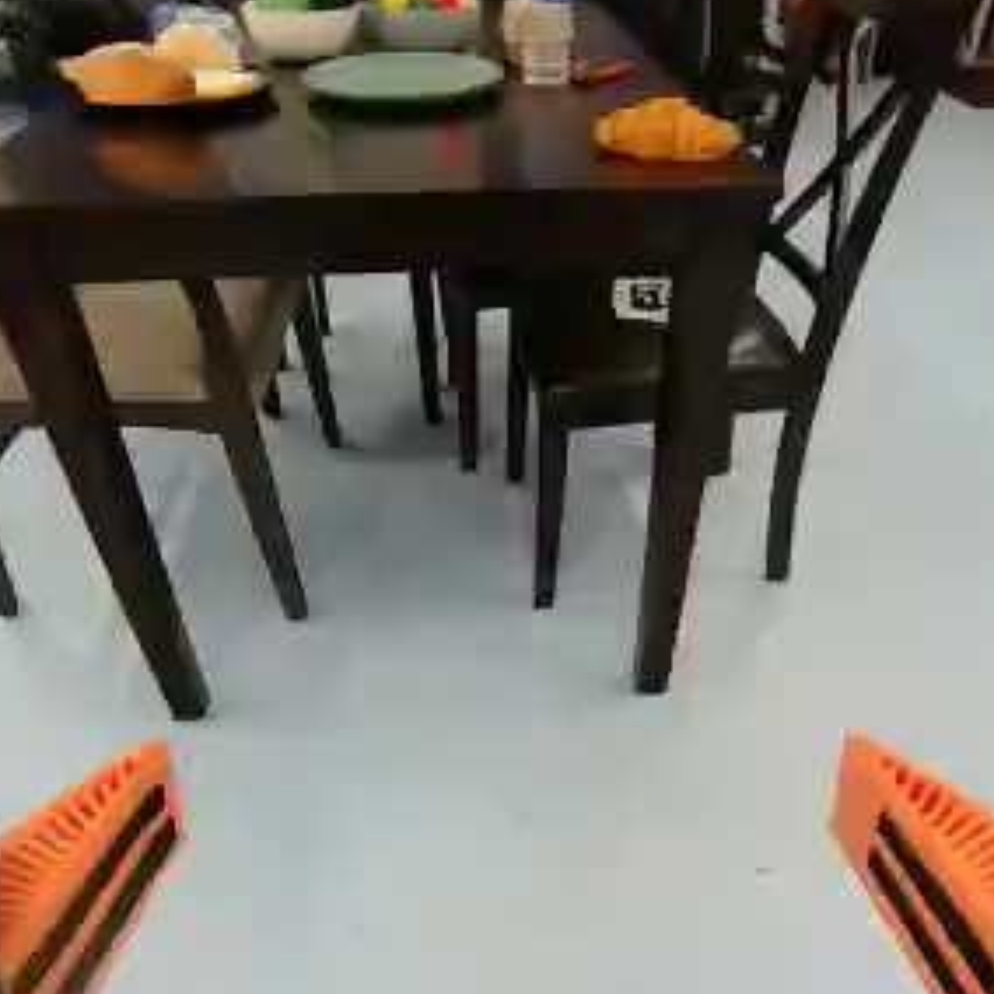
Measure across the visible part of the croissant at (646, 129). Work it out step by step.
Real size: about 12.9 cm
Edges: (596, 129), (733, 129)
Size in pixels = 733 - 596 = 137 px
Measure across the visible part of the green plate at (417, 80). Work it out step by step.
Real size: about 24.4 cm
Edges: (302, 80), (502, 80)
Size in pixels = 502 - 302 = 200 px
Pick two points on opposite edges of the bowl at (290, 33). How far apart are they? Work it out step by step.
Real size: about 14.0 cm
Edges: (246, 33), (351, 33)
Size in pixels = 351 - 246 = 105 px
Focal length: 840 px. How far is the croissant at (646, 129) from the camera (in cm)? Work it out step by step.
Distance = focal length * real size / size in pixels = 840 * 12.9 / 137 = 79.1 cm
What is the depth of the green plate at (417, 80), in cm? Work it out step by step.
Distance = focal length * real size / size in pixels = 840 * 24.4 / 200 = 102.5 cm
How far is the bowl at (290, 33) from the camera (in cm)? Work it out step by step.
Distance = focal length * real size / size in pixels = 840 * 14.0 / 105 = 112.0 cm
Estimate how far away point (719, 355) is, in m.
0.886
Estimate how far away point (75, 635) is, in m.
1.302
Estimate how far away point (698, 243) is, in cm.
81.0
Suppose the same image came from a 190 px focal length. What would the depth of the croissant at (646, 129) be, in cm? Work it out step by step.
Distance = focal length * real size / size in pixels = 190 * 12.9 / 137 = 17.9 cm
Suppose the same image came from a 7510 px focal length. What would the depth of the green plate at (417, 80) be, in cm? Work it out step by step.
Distance = focal length * real size / size in pixels = 7510 * 24.4 / 200 = 916.2 cm
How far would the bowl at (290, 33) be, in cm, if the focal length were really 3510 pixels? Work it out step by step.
Distance = focal length * real size / size in pixels = 3510 * 14.0 / 105 = 468.0 cm
